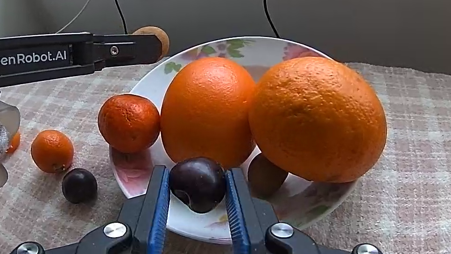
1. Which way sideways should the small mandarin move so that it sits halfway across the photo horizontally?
Right
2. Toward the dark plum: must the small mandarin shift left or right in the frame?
Right
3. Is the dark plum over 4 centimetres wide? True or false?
False
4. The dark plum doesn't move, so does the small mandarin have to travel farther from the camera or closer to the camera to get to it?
Closer
